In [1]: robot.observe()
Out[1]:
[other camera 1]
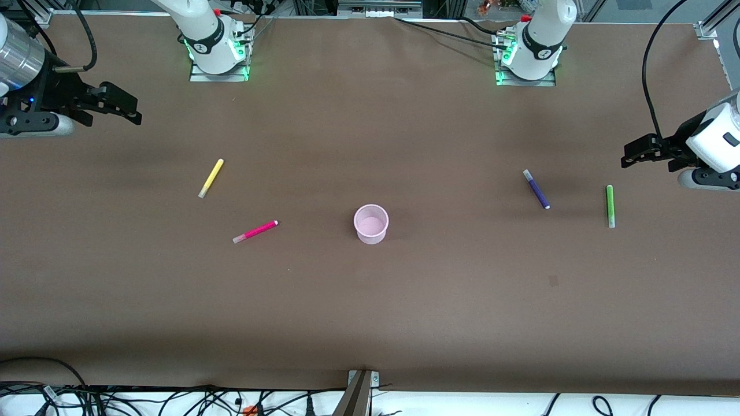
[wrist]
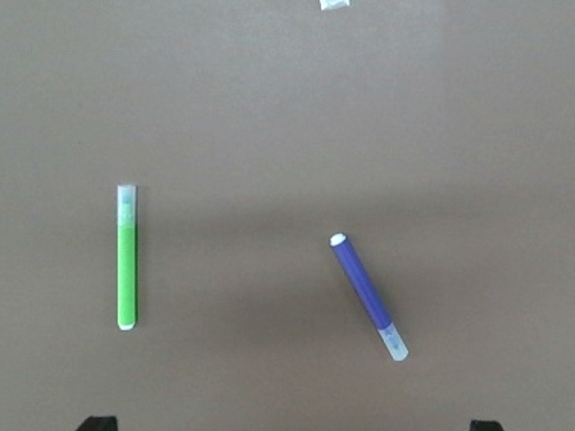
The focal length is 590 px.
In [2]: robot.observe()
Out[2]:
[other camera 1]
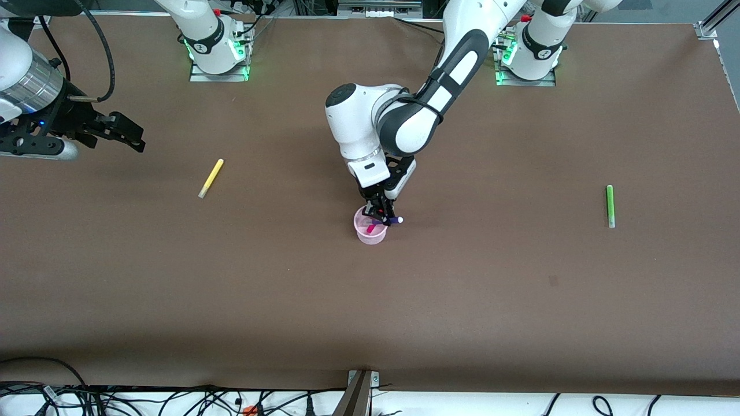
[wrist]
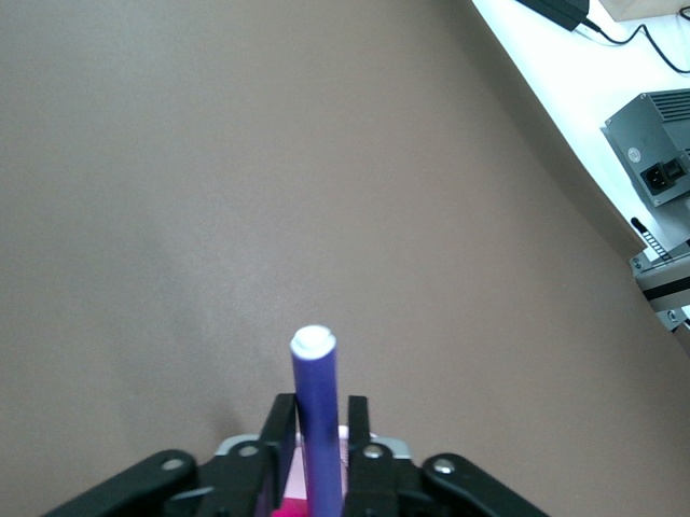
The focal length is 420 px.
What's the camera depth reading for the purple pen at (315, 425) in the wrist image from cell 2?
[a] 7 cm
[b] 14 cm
b
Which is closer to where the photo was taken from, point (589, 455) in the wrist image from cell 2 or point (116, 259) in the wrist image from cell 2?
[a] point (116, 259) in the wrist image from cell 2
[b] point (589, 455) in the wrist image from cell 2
a
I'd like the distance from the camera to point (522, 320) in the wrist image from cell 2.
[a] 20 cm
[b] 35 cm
b
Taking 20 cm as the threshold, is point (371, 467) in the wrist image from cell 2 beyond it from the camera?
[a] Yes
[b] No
b
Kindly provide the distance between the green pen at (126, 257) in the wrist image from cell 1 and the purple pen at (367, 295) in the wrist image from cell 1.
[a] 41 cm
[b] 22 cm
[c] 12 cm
b
